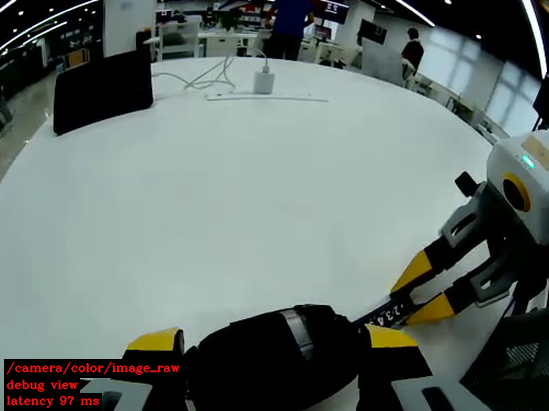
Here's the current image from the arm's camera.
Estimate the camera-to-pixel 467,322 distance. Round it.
16 centimetres

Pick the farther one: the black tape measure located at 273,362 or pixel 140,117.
Pixel 140,117

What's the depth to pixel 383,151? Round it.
39 centimetres

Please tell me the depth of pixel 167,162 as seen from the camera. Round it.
27 centimetres

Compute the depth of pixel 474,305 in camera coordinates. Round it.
18 centimetres

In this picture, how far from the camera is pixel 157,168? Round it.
26 centimetres

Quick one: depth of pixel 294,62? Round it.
95 centimetres

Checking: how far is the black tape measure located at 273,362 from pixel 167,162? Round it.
27 centimetres

